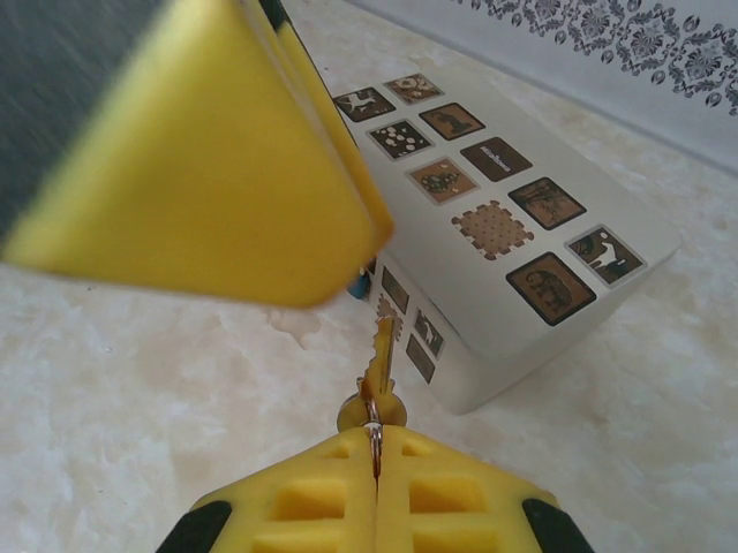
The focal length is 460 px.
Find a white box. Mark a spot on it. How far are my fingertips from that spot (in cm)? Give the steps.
Where the fingertips would meet: pixel (372, 452), depth ~ 9.3 cm
White box: pixel (488, 287), depth ~ 25.6 cm
Forward = object depth - fingertip depth = 25.6 - 9.3 = 16.3 cm
Right of the fingertips ~ 6.6 cm
Down from the fingertips ~ -3.2 cm
Straight-line distance = sqrt(forward**2 + right**2 + down**2) = sqrt(16.3**2 + 6.6**2 + (-3.2)**2) = 17.9 cm
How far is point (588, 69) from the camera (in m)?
0.537
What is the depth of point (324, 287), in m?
0.063
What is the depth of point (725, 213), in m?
0.433
